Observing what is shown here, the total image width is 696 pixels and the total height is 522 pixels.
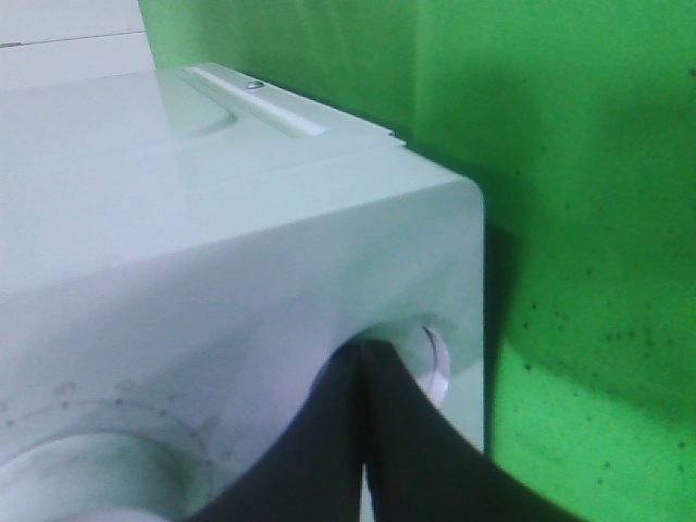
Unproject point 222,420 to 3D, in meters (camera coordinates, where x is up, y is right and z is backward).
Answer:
(-0.034, -0.024, -0.103)

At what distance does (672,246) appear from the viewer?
9.3 centimetres

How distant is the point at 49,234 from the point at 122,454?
41 mm

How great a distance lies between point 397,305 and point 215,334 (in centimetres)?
3.7

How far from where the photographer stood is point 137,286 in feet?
0.296

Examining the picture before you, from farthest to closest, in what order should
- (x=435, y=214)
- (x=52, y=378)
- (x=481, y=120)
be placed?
(x=481, y=120)
(x=435, y=214)
(x=52, y=378)

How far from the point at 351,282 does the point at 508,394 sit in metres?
0.061

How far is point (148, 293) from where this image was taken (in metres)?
0.091

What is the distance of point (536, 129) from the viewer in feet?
0.385

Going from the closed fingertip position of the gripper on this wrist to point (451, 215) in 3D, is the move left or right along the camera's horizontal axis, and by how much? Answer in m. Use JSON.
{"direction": "right", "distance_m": 0.021}

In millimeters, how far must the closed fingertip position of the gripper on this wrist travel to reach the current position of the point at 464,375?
27

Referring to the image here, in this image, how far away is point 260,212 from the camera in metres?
0.103

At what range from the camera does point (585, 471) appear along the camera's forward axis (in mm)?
122

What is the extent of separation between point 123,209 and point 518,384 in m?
0.100

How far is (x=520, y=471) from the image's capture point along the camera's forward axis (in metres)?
0.140

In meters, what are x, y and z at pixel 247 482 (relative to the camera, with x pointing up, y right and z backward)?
(-0.030, -0.012, -0.067)

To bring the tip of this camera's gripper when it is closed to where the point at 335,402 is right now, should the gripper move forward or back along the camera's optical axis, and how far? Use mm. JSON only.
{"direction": "back", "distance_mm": 31}

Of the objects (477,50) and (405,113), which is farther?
(405,113)

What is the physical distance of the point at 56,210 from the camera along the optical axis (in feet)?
0.365

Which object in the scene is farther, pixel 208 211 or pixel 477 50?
pixel 477 50

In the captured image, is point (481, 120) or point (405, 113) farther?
point (405, 113)

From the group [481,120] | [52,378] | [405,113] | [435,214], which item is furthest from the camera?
[405,113]

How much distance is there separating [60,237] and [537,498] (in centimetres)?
8.8

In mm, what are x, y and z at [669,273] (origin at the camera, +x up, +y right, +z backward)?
(-6, 55, -94)

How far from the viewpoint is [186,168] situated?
0.131m

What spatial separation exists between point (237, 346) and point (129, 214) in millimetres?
34

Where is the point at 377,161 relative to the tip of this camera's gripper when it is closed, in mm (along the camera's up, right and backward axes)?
(50, 7, -7)
